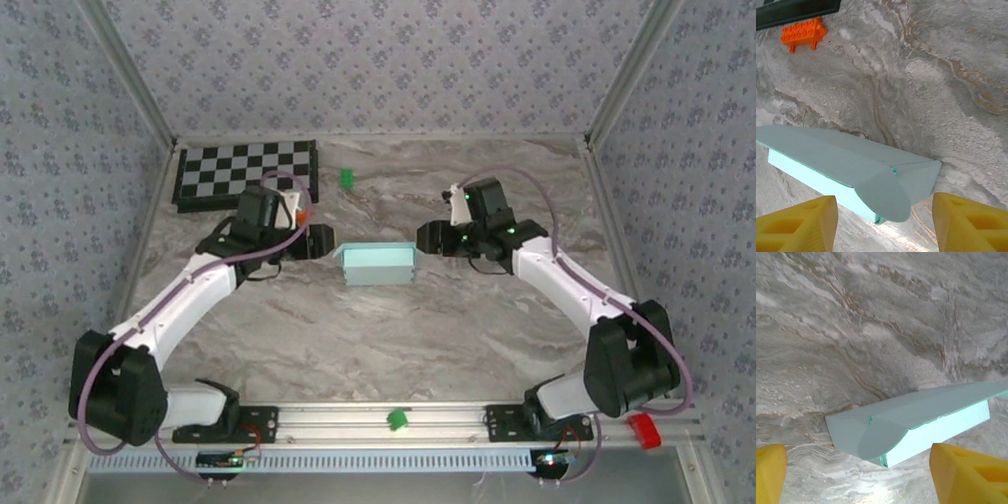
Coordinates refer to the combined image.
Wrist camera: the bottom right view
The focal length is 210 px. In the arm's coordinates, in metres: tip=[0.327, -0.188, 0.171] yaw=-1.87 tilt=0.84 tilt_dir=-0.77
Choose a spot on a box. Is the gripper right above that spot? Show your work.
Box: pixel (910, 422)
Where the gripper would land: (794, 444)
Error right in the image ≈ 0.054 m
Error up in the image ≈ 0.018 m
Image right, in the arm's axes = (cos(yaw), sin(yaw)) = (cos(-1.87), sin(-1.87)) = (-0.295, -0.956)
Image up, in the arm's axes = (-sin(yaw), cos(yaw)) = (0.956, -0.295)
Move = error right × image right + error up × image up = 0.054 × (-0.295, -0.956) + 0.018 × (0.956, -0.295) = (0.001, -0.057) m
Target = tip + move = (0.327, -0.188) + (0.001, -0.057) = (0.328, -0.245) m
Distance to move = √(0.001² + (-0.057)²) = 0.057 m
Lined up (within 0.02 m)? 0.057 ≥ 0.02, so no
